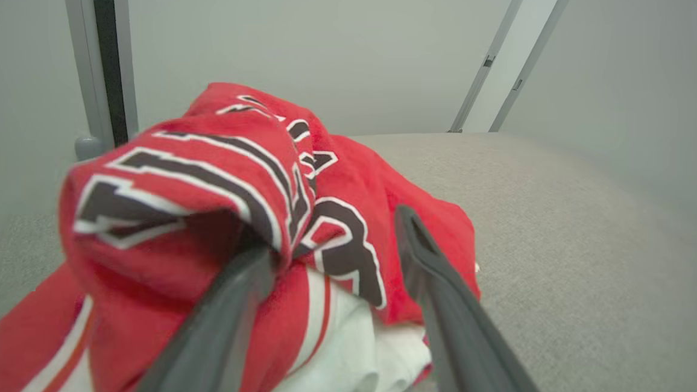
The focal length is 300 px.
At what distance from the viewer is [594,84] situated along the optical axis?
2.493 ft

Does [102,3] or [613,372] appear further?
[102,3]

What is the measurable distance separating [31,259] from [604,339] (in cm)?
40.4

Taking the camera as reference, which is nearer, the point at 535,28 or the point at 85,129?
the point at 85,129

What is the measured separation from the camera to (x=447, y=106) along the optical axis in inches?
41.98

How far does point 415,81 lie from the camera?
34.97 inches

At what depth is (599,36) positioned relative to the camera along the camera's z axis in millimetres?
733

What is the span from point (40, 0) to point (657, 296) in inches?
30.96

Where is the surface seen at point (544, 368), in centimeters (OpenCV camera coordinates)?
(12.0, 10.5, 17.7)

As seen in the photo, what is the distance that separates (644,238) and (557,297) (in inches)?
9.89

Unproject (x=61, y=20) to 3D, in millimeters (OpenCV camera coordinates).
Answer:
(-396, -243, 376)

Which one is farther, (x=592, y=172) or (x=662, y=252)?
(x=592, y=172)

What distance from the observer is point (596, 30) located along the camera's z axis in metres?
0.737

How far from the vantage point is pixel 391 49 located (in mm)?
759

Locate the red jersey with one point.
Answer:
[199, 181]

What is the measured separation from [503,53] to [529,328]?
100.6 cm

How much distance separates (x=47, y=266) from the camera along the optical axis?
0.176 meters

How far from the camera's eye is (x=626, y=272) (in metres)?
0.287
